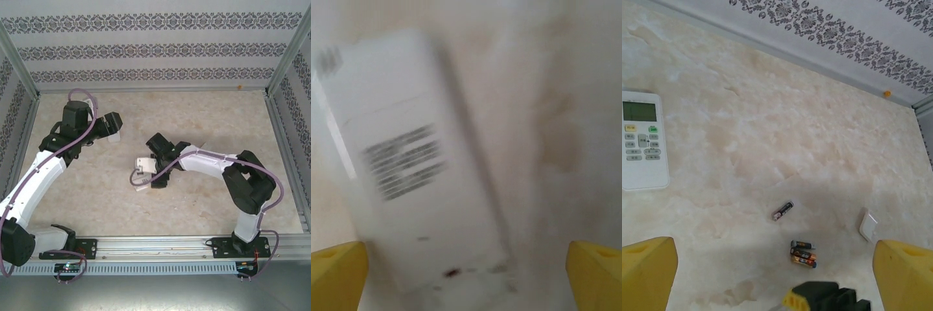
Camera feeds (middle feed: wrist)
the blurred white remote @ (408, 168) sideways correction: Left: 2 centimeters.
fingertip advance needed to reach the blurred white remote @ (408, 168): 2 centimeters.
